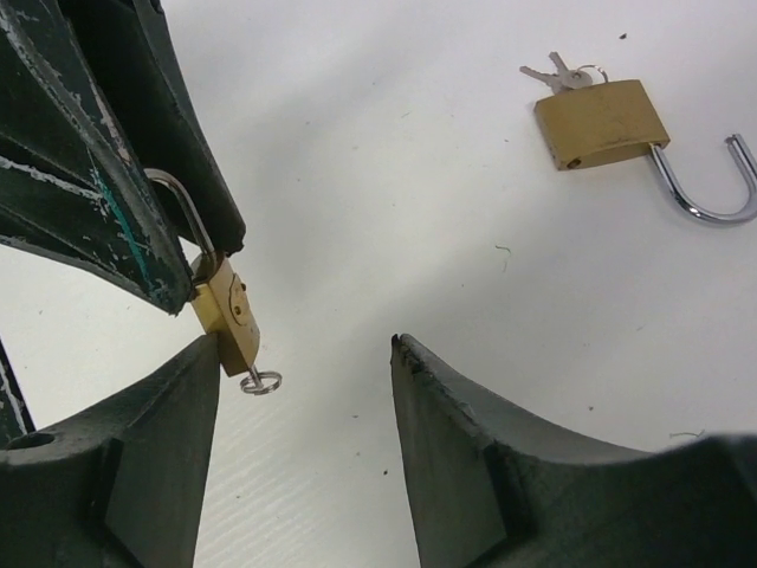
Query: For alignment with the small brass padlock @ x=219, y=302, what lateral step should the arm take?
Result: Left: 25 mm.
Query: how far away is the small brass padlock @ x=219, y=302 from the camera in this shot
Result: Approx. 152 mm.
